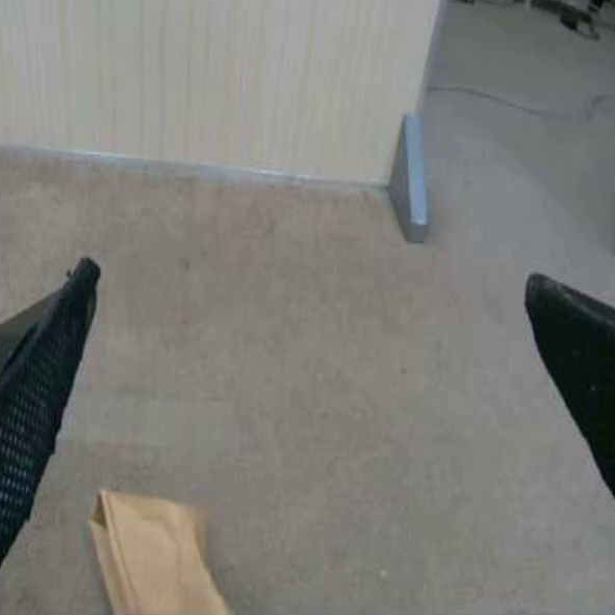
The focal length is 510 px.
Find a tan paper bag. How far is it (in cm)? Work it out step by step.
Position in the image: (148, 538)
Opposite edges: (102, 570), (204, 544)
Size in the image = sqrt((204 - 102)**2 + (570 - 544)**2) = 105 px
Real size ~ 8.1 cm
Distance = focal length * real size / size in the image = 510 * 8.1 / 105 = 39.3 cm
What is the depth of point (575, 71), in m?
1.867
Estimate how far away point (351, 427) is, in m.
0.547
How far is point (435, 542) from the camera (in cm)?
46.9
